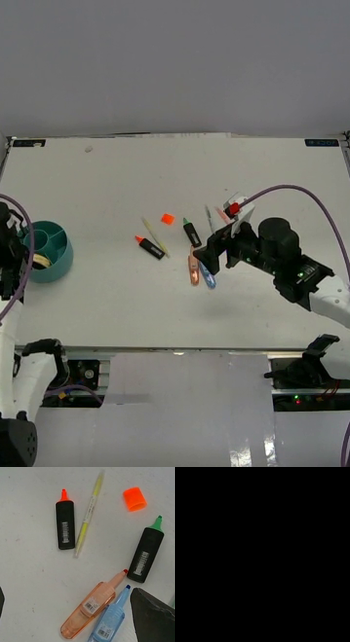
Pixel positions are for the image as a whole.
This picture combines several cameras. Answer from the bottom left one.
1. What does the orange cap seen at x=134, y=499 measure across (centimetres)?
about 2.7 centimetres
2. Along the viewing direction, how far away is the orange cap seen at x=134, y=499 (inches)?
about 13.6 inches
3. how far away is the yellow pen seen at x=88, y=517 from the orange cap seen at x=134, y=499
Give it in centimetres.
about 7.2 centimetres
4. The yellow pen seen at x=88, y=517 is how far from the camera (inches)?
about 13.8 inches
